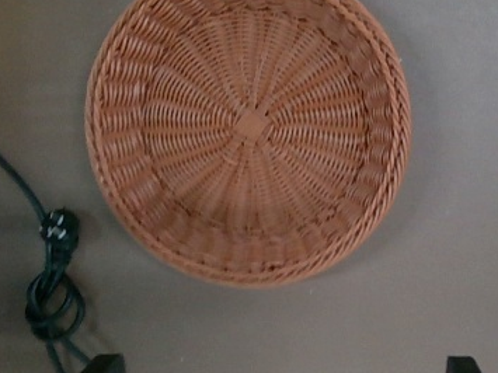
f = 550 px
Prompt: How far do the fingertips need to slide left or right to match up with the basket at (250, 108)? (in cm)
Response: 6.3 cm to the left

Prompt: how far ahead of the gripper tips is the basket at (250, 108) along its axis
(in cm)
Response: 38.0 cm

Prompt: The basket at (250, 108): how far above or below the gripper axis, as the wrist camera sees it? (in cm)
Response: 6.9 cm up

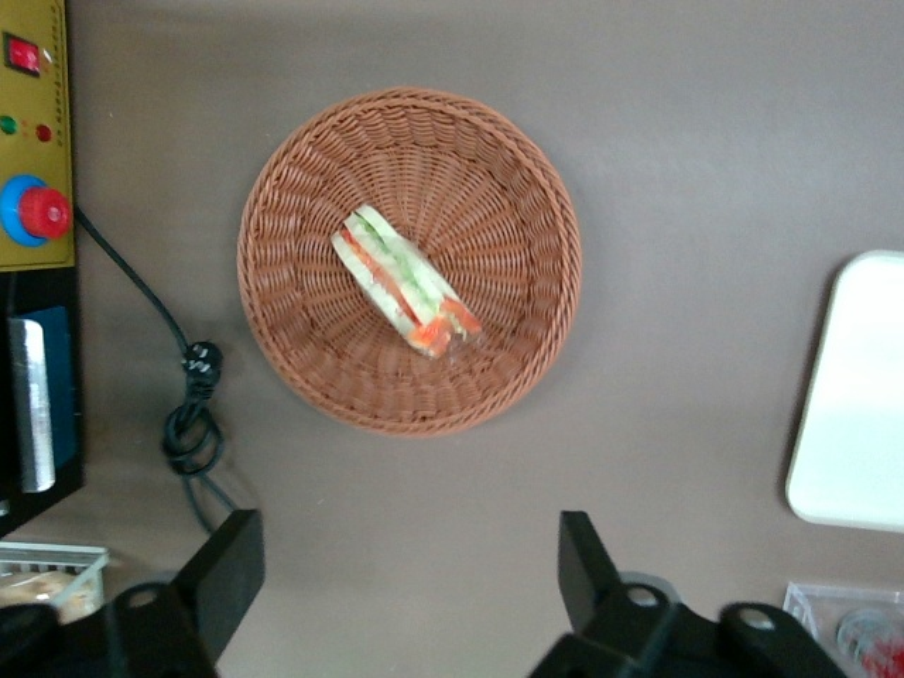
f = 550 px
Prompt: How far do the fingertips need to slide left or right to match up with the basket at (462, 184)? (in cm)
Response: 2.0 cm to the right

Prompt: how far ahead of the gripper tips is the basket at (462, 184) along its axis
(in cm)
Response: 35.8 cm

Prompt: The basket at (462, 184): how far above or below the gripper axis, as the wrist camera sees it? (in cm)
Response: 14.1 cm up

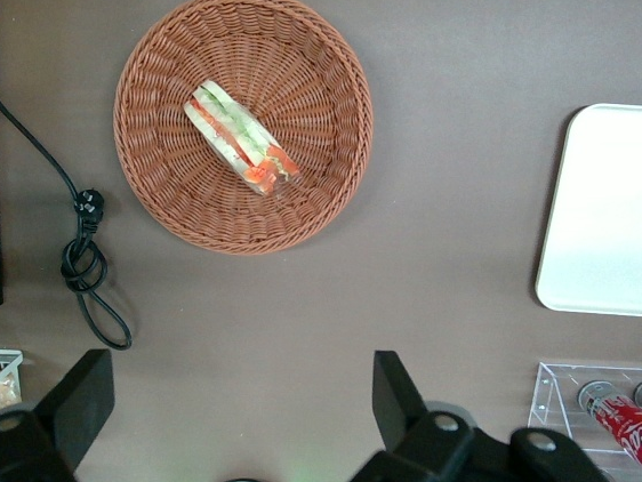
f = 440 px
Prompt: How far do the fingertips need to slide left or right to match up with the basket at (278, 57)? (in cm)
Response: 1.3 cm to the right

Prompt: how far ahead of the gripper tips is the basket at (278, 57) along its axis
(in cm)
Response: 39.4 cm

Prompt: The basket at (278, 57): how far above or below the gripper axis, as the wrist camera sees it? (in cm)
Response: 17.6 cm up

